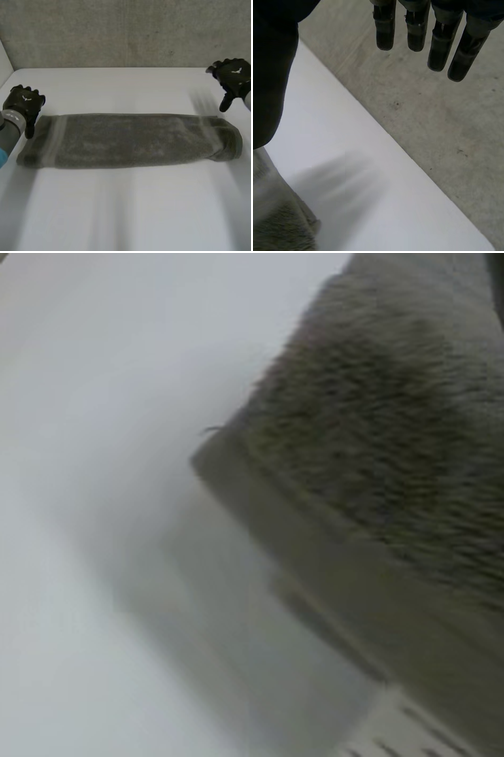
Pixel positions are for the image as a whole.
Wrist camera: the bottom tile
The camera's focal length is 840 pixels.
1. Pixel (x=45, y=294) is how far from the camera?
~46.9 centimetres.
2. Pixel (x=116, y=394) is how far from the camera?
~34.7 centimetres.
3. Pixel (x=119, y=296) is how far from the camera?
~39.6 centimetres.
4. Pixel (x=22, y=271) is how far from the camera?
~51.9 centimetres.
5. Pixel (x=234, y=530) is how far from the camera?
~25.5 centimetres.
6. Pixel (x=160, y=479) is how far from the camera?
~29.2 centimetres.
